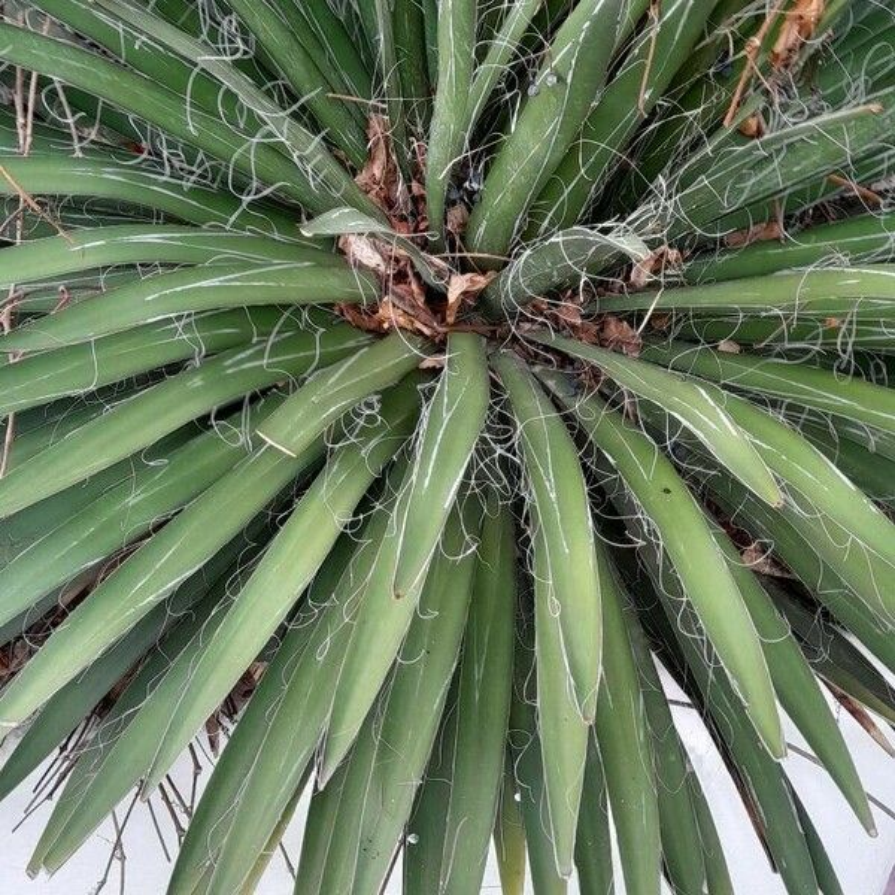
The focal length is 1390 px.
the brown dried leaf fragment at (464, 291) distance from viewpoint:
650 mm
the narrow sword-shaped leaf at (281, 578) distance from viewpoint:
589 mm
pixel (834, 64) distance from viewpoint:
647 mm
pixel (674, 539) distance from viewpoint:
568 mm
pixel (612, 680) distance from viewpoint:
651 mm
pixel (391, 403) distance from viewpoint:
657 mm
